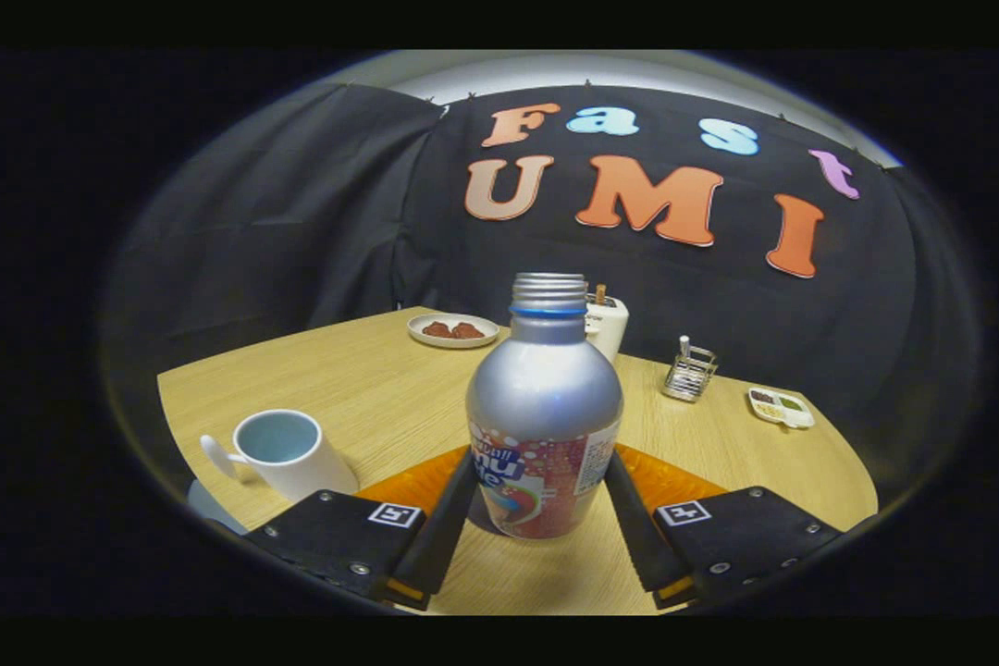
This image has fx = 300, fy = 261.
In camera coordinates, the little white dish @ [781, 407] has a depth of 46.8 cm.
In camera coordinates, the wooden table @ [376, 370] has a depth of 43.2 cm.
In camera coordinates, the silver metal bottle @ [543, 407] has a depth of 9.3 cm.
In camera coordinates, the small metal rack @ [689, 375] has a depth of 49.7 cm.
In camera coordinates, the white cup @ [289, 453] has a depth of 16.9 cm.
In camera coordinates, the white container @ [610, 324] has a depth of 50.2 cm.
